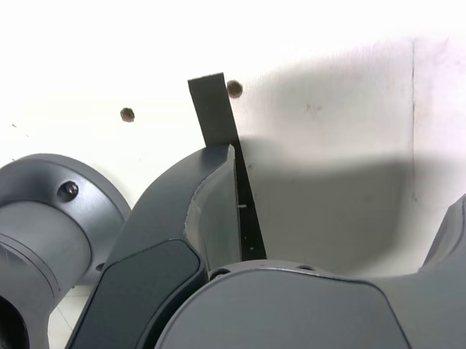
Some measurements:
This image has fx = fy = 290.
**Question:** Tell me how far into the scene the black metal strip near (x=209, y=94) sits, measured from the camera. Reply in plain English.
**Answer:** Looks like 15.2 cm.

